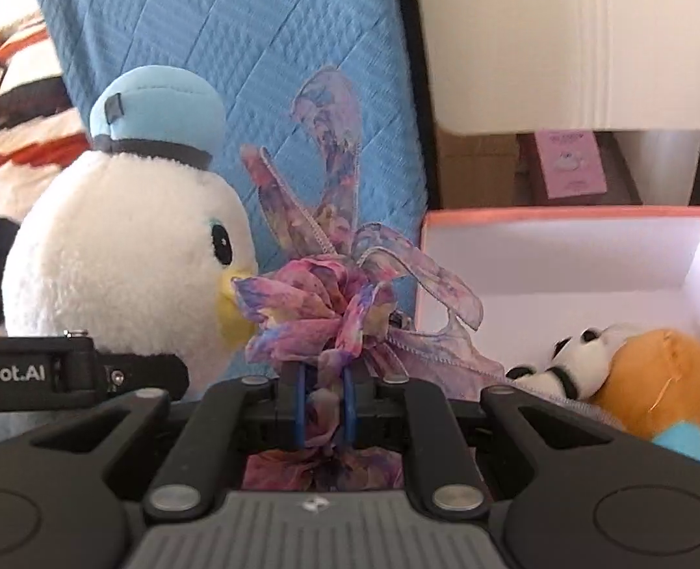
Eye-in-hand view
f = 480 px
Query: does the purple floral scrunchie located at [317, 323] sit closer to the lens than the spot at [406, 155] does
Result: Yes
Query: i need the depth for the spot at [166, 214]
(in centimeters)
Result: 16.6
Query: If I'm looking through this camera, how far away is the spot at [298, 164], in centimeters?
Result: 43.1
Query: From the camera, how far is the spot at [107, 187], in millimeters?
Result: 158
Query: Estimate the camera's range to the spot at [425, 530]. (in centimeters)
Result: 5.2
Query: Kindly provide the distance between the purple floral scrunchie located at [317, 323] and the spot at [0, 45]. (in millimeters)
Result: 1502
